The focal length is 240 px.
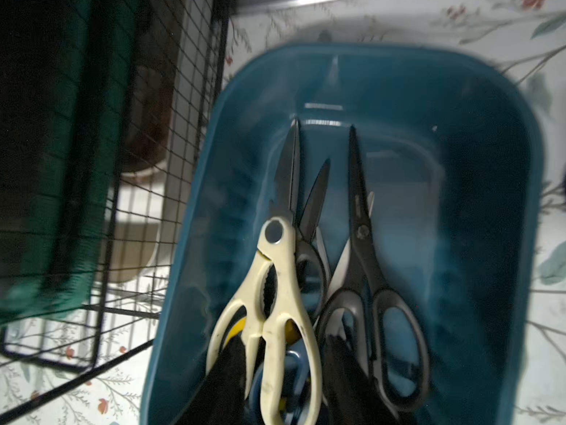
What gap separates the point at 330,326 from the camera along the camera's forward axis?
6.24 inches

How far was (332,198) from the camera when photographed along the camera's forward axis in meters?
0.18

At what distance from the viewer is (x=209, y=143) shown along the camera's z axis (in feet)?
0.46

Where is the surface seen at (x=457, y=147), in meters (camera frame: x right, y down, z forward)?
(0.112, -0.039, 0.153)

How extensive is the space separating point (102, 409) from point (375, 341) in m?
0.24

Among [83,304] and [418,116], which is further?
[418,116]

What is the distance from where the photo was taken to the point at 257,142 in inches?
7.39

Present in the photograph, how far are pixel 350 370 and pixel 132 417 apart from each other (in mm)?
227

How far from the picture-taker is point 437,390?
5.75 inches

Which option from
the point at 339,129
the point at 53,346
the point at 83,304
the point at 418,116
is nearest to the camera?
the point at 83,304

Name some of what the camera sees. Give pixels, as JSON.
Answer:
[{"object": "storage box", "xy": [479, 176]}]

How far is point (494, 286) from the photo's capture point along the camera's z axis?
0.12 m

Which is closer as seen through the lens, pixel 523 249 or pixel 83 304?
pixel 523 249

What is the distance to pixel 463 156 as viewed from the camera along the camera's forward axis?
149 millimetres

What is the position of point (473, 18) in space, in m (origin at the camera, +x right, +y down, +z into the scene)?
(0.136, -0.129, 0.169)

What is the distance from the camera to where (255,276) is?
0.15 m

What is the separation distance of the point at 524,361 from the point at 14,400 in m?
0.42

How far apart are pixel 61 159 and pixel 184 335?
9.9cm
